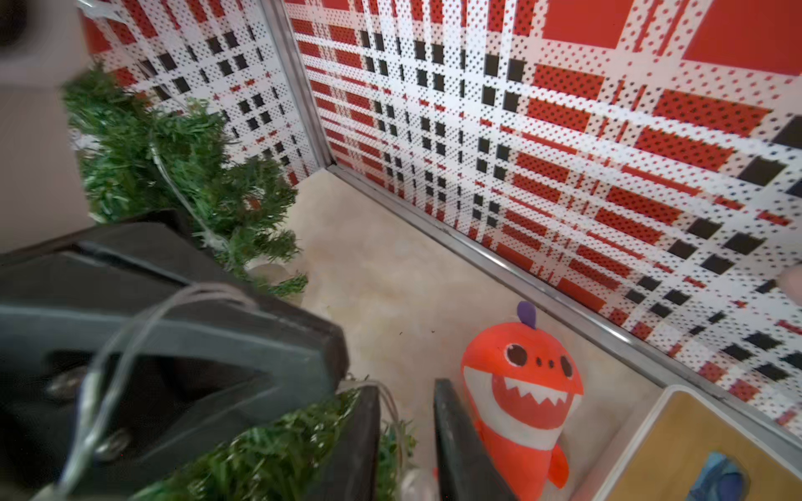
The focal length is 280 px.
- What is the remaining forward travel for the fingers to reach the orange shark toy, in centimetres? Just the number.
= 15
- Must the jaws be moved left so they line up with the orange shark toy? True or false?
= False.
